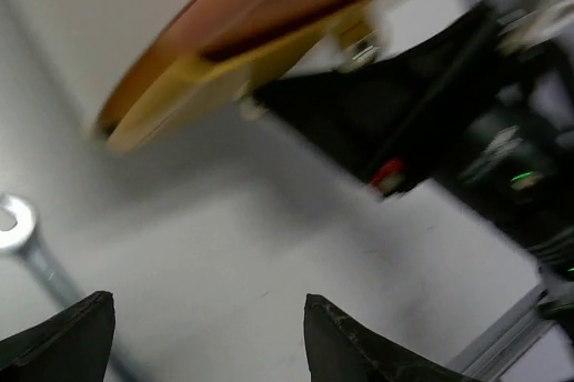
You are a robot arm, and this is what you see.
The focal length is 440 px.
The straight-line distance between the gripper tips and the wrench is 14.7 cm.
